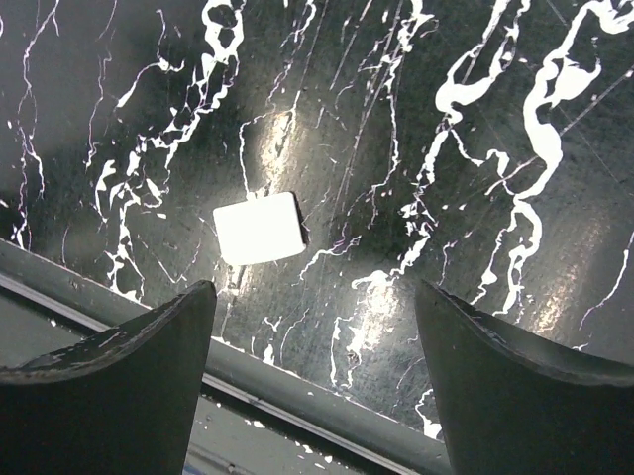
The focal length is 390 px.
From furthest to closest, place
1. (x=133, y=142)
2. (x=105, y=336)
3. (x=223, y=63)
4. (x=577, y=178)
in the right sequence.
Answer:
(x=133, y=142)
(x=223, y=63)
(x=577, y=178)
(x=105, y=336)

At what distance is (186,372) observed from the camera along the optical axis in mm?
116

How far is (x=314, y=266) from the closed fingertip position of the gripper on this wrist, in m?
0.072

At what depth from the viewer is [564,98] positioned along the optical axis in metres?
0.175

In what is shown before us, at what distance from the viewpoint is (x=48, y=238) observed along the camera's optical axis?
26.1cm

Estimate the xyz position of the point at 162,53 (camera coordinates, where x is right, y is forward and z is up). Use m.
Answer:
(-0.088, 0.215, 0.105)

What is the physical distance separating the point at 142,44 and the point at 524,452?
0.251 m

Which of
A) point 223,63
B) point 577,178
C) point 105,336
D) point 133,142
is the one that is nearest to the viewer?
point 105,336

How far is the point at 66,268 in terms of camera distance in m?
0.263

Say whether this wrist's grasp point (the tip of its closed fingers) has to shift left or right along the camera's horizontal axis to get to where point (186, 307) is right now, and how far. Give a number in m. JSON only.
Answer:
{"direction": "left", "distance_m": 0.039}

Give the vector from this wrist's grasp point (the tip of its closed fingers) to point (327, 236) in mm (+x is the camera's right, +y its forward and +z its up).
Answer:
(5, 66, 23)

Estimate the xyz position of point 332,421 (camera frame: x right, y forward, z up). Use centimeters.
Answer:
(0.7, 24.4, -11.3)

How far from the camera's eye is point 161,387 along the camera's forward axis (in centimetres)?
9.8

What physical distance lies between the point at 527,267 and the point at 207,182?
17.9cm

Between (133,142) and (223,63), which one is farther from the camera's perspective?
(133,142)

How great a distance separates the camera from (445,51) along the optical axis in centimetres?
18.2

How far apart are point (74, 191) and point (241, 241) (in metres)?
0.121

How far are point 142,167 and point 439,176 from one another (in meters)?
0.172

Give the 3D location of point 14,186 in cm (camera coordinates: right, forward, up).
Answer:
(-20.7, 25.9, 3.7)

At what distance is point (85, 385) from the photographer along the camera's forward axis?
6.6cm

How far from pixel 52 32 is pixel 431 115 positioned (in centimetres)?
22.5

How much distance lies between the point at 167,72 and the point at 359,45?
0.355 ft

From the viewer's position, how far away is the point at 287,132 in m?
0.208

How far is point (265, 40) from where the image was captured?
20.0 centimetres

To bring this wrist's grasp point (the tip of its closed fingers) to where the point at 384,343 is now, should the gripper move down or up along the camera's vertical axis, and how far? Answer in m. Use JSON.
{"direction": "down", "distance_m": 0.039}

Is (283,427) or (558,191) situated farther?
(283,427)
